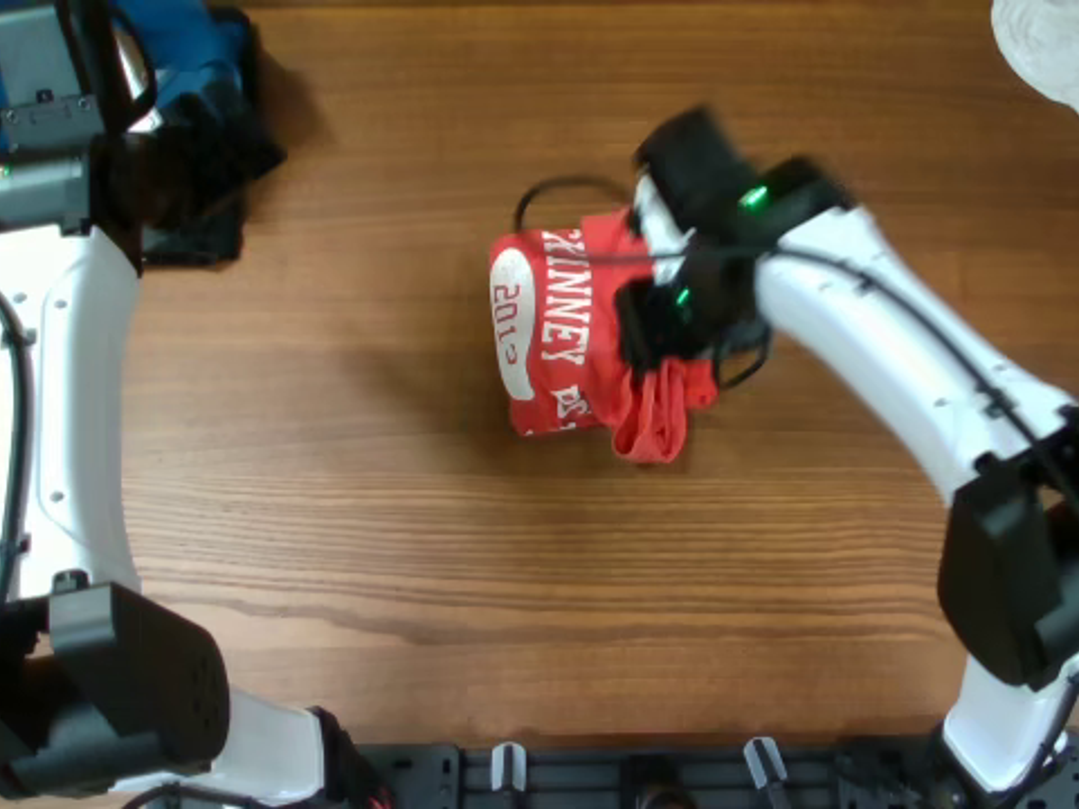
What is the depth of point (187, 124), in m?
0.656
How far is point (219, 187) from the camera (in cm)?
66.8
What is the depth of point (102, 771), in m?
0.451
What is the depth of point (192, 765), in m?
0.465
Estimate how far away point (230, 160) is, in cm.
66.3
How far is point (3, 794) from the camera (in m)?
0.449
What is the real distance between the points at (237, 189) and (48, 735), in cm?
36.2
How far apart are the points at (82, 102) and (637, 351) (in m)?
0.390
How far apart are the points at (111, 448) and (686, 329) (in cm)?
39.5
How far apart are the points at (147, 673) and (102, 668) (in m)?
0.017
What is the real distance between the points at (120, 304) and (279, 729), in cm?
28.5
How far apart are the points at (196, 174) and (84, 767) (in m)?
0.370
